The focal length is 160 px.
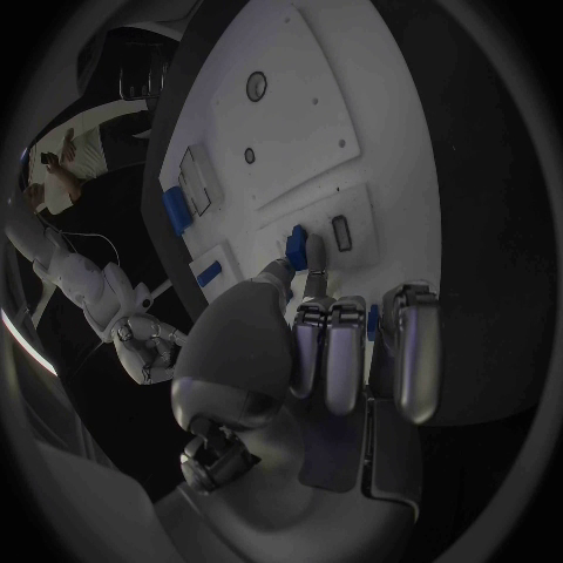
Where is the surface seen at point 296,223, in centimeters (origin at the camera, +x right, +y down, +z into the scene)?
(1.1, -4.3, 13.8)

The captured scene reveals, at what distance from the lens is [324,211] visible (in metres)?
0.119

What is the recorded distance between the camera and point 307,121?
92mm

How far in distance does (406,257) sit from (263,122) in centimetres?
14.7

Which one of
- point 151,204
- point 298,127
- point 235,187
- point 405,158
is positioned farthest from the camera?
point 151,204

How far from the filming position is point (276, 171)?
0.124 metres

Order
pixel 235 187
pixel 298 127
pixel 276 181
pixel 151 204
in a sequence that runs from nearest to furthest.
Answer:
pixel 298 127, pixel 276 181, pixel 235 187, pixel 151 204

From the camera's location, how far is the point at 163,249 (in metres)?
0.426

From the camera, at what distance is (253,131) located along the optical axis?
115 mm

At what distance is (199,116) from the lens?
0.461ft

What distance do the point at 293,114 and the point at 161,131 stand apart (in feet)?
0.876

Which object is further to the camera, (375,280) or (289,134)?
(375,280)

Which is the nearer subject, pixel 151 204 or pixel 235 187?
pixel 235 187

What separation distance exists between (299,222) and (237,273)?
0.410 feet

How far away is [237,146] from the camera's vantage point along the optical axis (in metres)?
0.130

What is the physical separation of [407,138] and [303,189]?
0.291ft

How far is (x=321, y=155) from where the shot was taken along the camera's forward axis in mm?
100

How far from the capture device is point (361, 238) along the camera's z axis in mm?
112

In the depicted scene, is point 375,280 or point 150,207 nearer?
point 375,280

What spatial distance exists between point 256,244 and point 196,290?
1.000ft

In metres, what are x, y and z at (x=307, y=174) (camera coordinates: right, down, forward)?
(0.018, -0.068, 0.112)

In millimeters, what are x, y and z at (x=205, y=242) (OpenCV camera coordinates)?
(-132, -56, 249)

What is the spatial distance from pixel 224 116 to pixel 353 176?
0.434ft
